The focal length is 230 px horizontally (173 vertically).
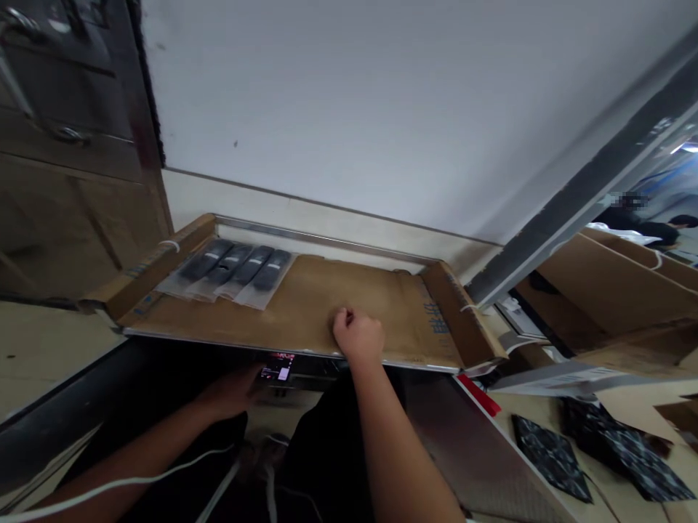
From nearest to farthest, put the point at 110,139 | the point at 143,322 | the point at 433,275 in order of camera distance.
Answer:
1. the point at 143,322
2. the point at 110,139
3. the point at 433,275

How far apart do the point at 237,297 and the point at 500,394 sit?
146.5cm

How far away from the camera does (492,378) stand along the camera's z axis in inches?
43.30

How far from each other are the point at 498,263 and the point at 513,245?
5.8 centimetres

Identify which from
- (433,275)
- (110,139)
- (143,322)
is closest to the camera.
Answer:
(143,322)

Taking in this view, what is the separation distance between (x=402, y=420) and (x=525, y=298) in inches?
22.27

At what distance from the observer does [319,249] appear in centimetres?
64.4

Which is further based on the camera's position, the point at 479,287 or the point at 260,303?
the point at 479,287

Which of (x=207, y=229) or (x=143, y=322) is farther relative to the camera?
(x=207, y=229)

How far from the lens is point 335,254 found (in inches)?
25.97

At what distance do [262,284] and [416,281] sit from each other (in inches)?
16.52

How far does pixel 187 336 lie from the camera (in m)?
0.351

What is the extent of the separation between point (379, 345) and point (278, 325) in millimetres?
187

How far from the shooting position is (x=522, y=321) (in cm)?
60.2

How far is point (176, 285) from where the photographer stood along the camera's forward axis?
0.396 m

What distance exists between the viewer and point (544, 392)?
4.129 feet

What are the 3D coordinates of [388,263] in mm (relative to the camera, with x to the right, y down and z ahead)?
(116, 8, 689)

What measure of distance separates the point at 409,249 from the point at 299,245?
30.2 cm

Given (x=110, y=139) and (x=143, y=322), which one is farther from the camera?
(x=110, y=139)

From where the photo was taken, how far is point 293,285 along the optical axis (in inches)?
19.82

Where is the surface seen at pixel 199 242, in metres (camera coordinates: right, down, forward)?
(-0.327, -0.056, 0.479)

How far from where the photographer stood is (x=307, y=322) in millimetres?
443

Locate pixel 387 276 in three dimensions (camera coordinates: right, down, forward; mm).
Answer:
(105, 56, 653)
